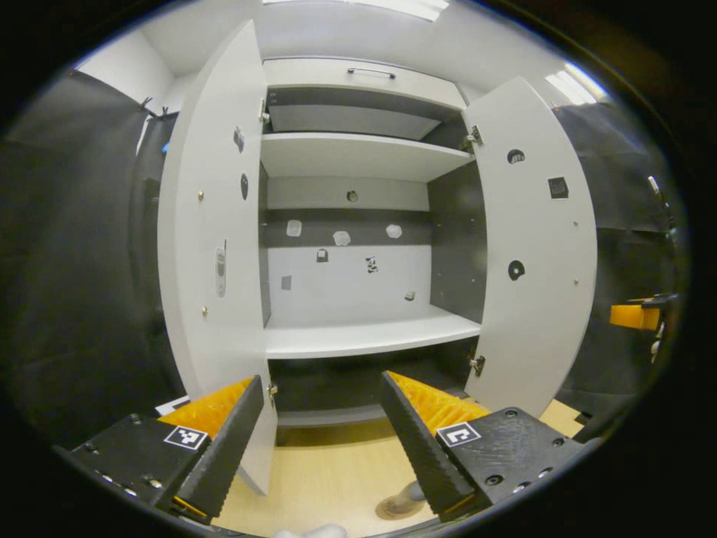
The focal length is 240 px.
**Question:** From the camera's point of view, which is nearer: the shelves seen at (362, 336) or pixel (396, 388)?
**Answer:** That's pixel (396, 388).

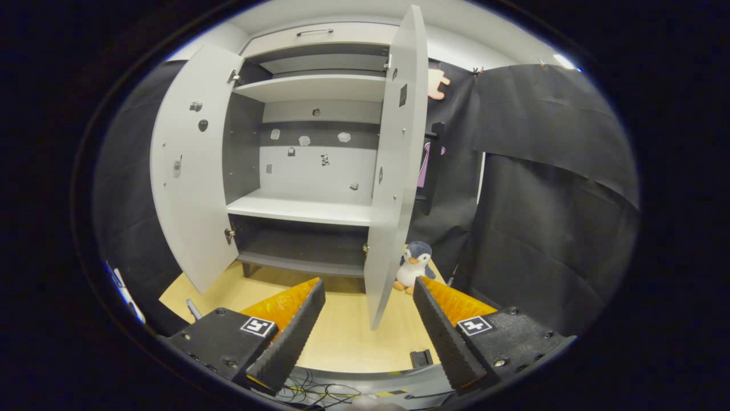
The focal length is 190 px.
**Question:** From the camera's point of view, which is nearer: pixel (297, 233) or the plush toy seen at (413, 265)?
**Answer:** That's the plush toy seen at (413, 265).

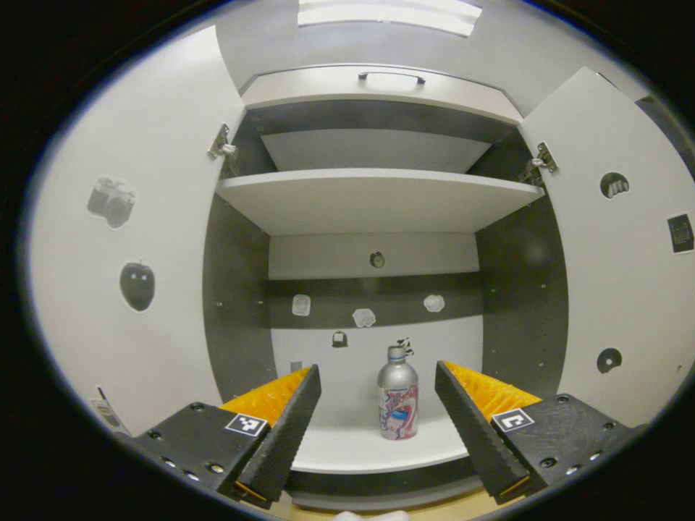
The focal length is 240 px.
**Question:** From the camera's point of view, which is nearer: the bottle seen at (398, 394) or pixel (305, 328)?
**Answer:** That's the bottle seen at (398, 394).

